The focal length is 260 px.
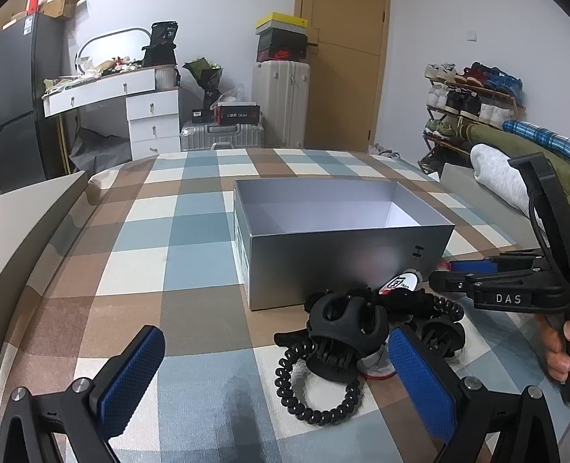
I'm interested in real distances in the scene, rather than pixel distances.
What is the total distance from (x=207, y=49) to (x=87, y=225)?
193.8 cm

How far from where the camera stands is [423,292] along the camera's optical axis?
0.158 meters

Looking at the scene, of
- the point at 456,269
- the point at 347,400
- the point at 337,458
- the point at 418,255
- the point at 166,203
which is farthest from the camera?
the point at 166,203

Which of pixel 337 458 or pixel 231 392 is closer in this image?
pixel 337 458

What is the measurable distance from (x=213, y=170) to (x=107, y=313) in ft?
1.067

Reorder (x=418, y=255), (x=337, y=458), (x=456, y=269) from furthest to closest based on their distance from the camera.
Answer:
(x=456, y=269)
(x=418, y=255)
(x=337, y=458)

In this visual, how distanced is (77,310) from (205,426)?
14.4cm

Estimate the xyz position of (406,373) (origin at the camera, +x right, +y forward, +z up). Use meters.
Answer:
(0.048, 0.085, -0.054)

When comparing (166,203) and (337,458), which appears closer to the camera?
(337,458)

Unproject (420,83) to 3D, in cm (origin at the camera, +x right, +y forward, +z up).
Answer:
(111.4, 170.6, 124.1)

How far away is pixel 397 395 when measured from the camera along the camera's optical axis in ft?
0.439

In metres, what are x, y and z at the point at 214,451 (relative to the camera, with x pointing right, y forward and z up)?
(-0.036, 0.098, -0.113)

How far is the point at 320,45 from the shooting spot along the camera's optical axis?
183.3 cm

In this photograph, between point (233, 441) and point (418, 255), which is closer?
point (233, 441)

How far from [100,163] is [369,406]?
6.365 feet

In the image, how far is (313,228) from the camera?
11.02 inches

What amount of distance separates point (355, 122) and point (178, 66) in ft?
5.381

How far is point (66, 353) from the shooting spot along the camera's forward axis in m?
0.124

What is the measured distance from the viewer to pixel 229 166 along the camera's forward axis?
1.534 ft

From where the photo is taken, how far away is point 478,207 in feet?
1.431

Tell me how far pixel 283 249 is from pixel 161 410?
4.94 inches

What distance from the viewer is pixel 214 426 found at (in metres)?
0.110

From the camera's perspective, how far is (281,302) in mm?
193
